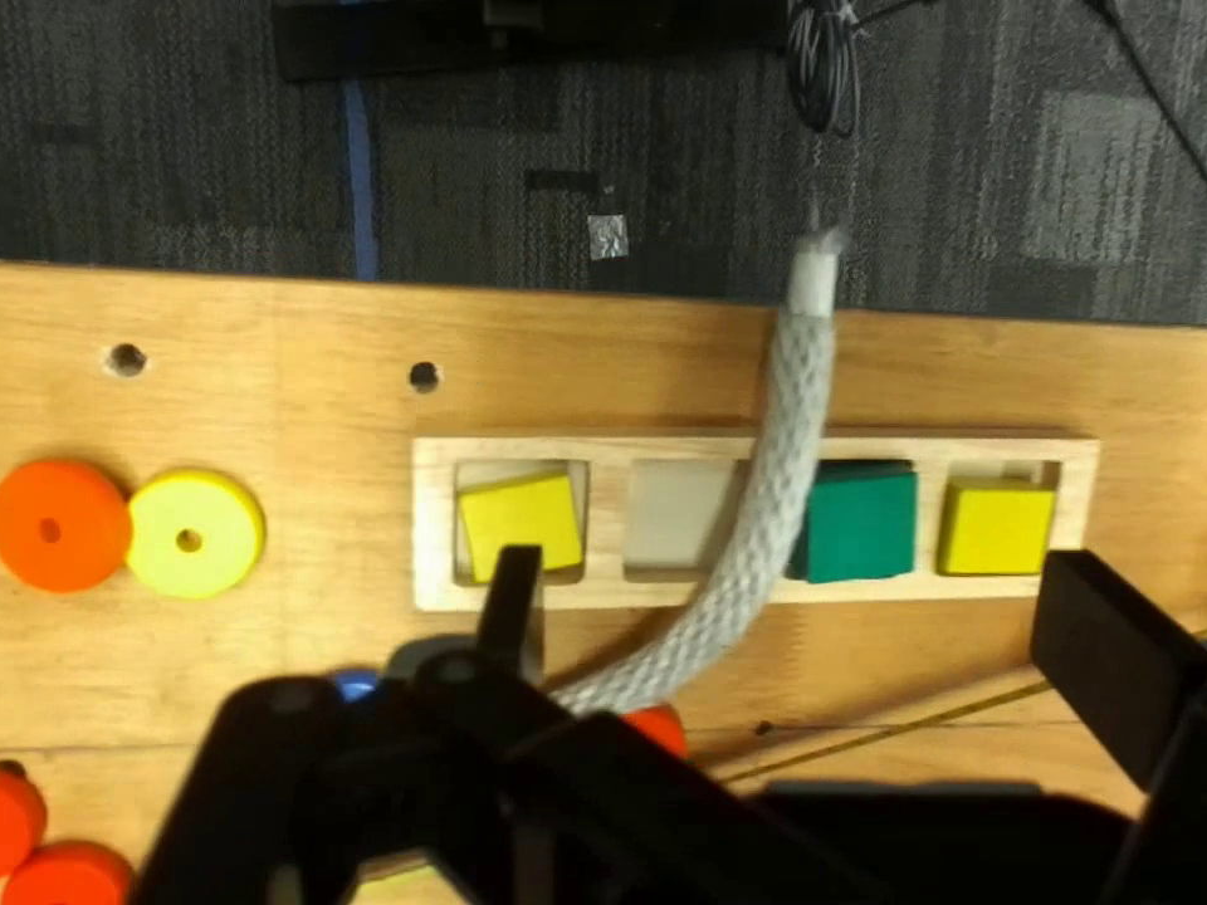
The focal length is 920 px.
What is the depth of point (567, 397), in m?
0.28
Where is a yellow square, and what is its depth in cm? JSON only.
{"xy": [519, 510], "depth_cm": 26.8}
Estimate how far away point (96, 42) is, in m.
0.99
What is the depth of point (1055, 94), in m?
1.18
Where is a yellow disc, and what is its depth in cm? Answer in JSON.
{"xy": [195, 513], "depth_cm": 25.7}
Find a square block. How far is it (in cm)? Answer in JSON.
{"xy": [854, 544], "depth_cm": 27.5}
